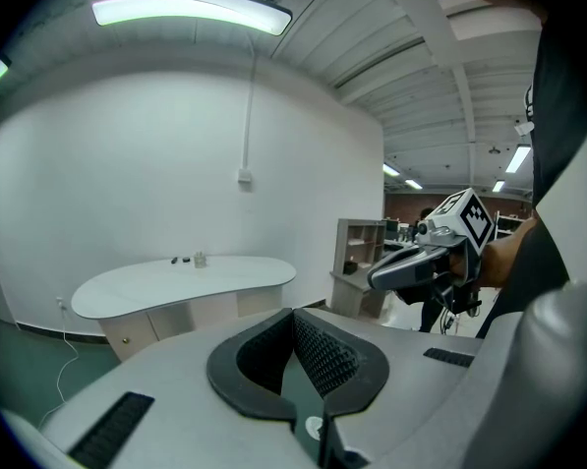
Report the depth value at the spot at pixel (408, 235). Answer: Somewhere near 140.4 inches.
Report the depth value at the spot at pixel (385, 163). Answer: Somewhere near 100.2 inches.
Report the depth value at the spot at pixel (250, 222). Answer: Somewhere near 44.3 inches.
